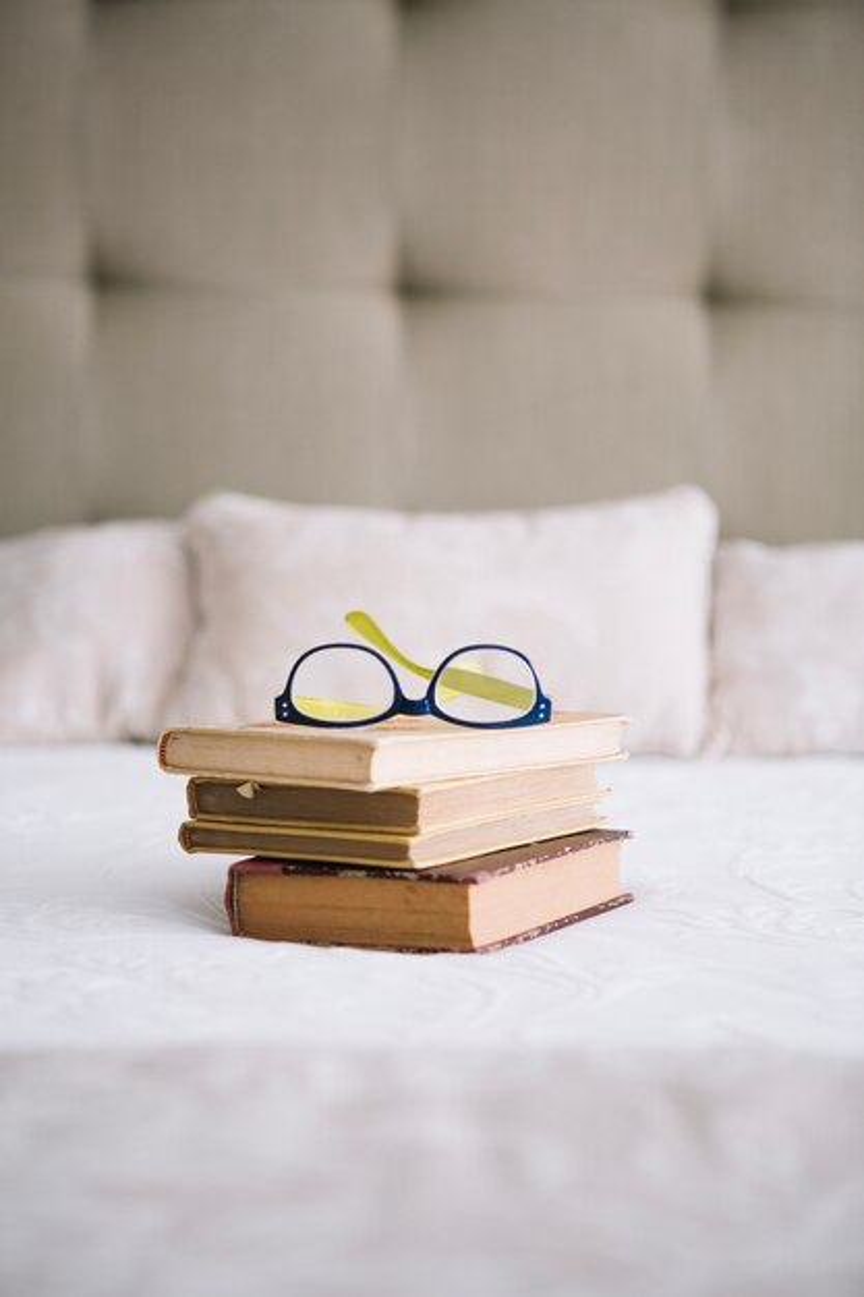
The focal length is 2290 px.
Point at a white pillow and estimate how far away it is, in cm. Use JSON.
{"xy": [456, 595], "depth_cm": 202.4}
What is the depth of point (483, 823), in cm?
113.5
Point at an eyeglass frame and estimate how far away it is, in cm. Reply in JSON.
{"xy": [405, 701], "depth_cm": 115.2}
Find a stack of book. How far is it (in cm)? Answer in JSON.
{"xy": [405, 829], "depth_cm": 108.5}
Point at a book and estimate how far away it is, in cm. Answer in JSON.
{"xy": [384, 748], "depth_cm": 107.0}
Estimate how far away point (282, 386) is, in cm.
243.1
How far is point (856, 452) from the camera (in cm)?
240.7
